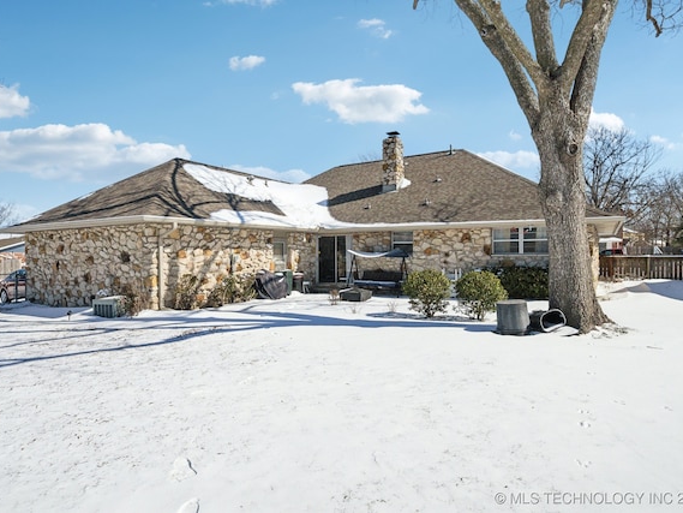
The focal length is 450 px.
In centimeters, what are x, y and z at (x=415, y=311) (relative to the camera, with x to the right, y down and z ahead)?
(177, 132, 1079)

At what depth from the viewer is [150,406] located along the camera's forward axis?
15.1 ft

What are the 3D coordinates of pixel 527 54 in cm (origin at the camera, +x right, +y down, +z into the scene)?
(324, -352, 795)

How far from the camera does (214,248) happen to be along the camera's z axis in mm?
12884

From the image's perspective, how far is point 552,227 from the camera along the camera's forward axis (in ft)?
27.9

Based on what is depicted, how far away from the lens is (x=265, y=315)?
416 inches

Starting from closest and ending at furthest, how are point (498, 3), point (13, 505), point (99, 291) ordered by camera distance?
point (13, 505) → point (498, 3) → point (99, 291)

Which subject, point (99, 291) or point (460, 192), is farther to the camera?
point (460, 192)

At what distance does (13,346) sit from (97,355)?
1931 millimetres

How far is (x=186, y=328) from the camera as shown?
8970 millimetres

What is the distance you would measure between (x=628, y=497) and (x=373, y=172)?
736 inches

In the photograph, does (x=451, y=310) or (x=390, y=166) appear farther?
(x=390, y=166)

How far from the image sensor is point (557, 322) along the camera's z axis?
850 cm

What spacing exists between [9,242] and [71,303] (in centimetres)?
1348

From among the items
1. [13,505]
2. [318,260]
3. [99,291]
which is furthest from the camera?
[318,260]

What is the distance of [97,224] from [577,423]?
38.3 ft

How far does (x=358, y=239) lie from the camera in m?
16.8

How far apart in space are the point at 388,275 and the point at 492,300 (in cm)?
644

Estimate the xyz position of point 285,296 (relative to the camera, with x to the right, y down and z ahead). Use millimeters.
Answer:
(-1856, 1302, 14707)

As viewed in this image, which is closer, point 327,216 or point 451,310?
point 451,310

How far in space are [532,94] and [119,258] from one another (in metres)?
10.5

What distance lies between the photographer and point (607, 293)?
587 inches

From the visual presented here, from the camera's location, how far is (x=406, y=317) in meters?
10.0
